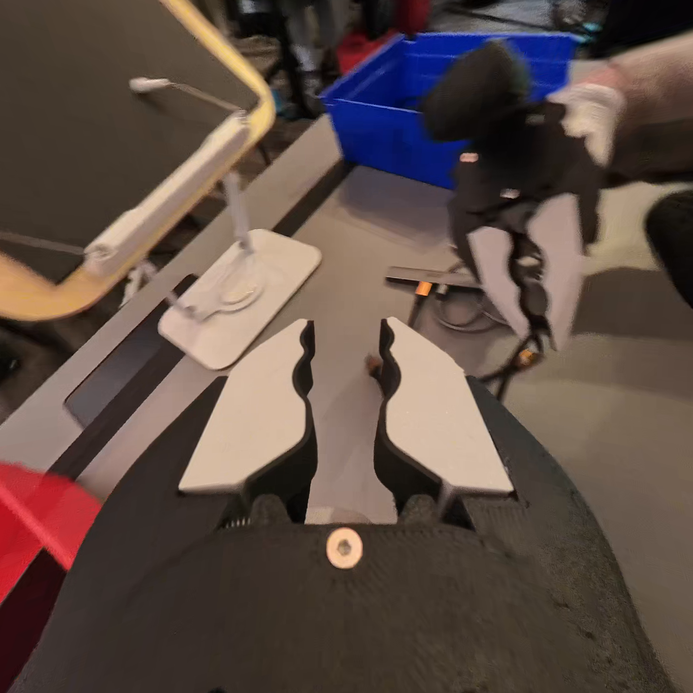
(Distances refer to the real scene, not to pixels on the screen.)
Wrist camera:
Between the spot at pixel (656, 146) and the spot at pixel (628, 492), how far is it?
Close to 26.6cm.
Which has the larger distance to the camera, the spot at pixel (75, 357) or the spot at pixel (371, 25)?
The spot at pixel (371, 25).
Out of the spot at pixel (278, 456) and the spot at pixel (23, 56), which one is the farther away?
That's the spot at pixel (23, 56).
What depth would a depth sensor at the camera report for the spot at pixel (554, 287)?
Somewhere near 19.1cm.
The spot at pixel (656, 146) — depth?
Maybe 21.9cm.
